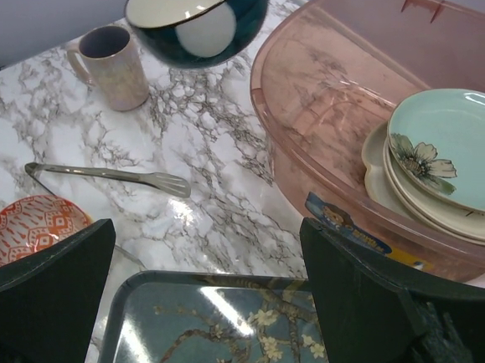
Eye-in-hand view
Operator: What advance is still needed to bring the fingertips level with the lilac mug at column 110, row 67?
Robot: 38cm.
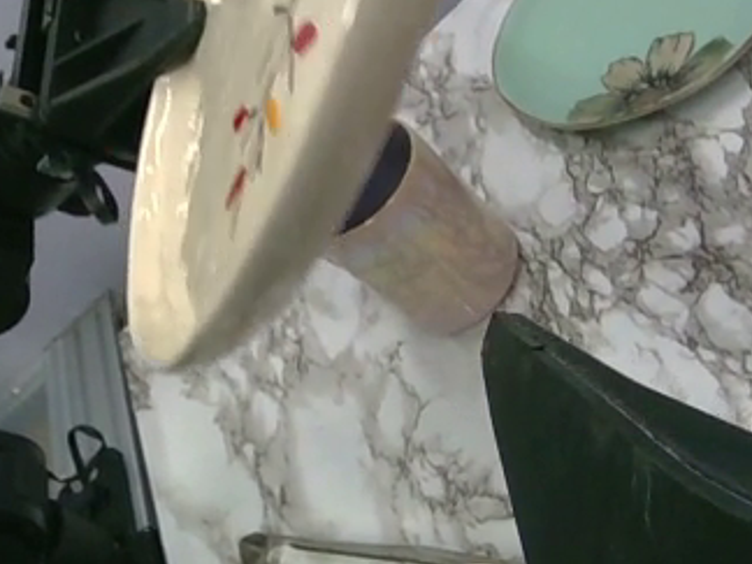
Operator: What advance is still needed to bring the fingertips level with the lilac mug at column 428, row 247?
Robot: 23cm.
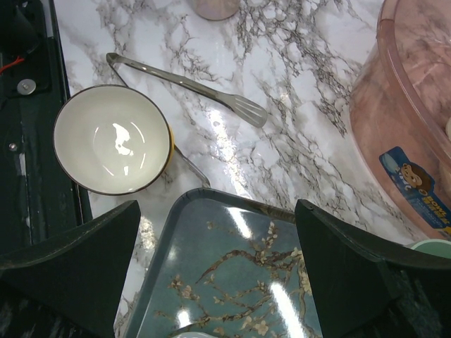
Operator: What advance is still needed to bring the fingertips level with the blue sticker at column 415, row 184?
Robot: 10cm.
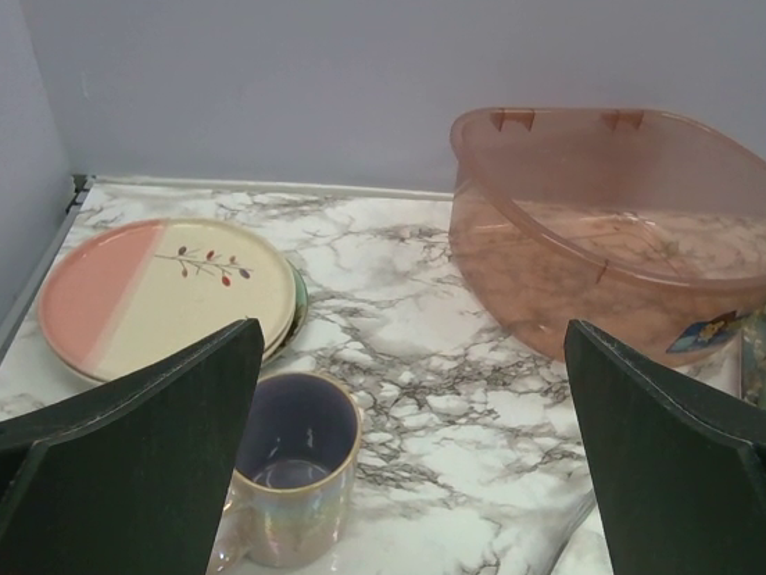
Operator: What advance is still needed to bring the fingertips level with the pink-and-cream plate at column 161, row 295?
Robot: 21cm.
